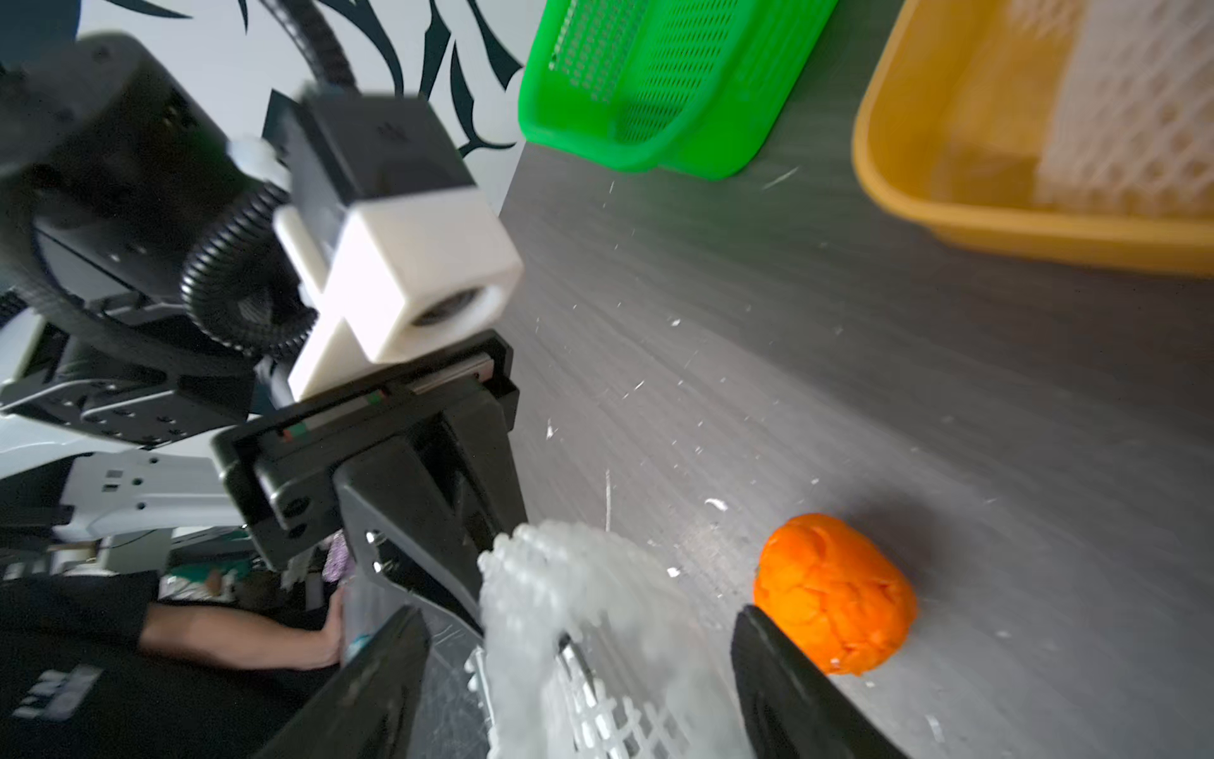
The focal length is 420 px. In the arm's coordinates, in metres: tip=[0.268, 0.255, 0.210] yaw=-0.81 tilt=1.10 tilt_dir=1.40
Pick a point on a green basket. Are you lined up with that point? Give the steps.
Green basket: pixel (655, 83)
Spot straight below the gripper: (833, 589)
Gap right in the image ≈ -0.103 m
Gap up in the image ≈ 0.403 m
Image right, in the arm's axes = (cos(yaw), sin(yaw)) = (cos(-0.81), sin(-0.81)) = (0.689, -0.724)
Image up, in the arm's axes = (-sin(yaw), cos(yaw)) = (0.724, 0.689)
Move = gap right × image right + gap up × image up = -0.103 × (0.689, -0.724) + 0.403 × (0.724, 0.689) = (0.221, 0.352) m
Target = tip + move = (0.268, 0.255) + (0.221, 0.352) = (0.489, 0.607) m
Length of the move = √(0.221² + 0.352²) = 0.416 m
Lined up (within 0.02 m)? 0.416 ≥ 0.02, so no
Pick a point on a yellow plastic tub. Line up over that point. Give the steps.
Yellow plastic tub: pixel (958, 101)
Spot straight below the gripper: (833, 589)
Gap right in the image ≈ 0.081 m
Gap up in the image ≈ 0.214 m
Image right, in the arm's axes = (cos(yaw), sin(yaw)) = (cos(-0.81), sin(-0.81)) = (0.689, -0.724)
Image up, in the arm's axes = (-sin(yaw), cos(yaw)) = (0.724, 0.689)
Move = gap right × image right + gap up × image up = 0.081 × (0.689, -0.724) + 0.214 × (0.724, 0.689) = (0.211, 0.089) m
Target = tip + move = (0.268, 0.255) + (0.211, 0.089) = (0.479, 0.344) m
Length of the move = √(0.211² + 0.089²) = 0.229 m
Lined up already (within 0.02 m)? 0.229 ≥ 0.02, so no
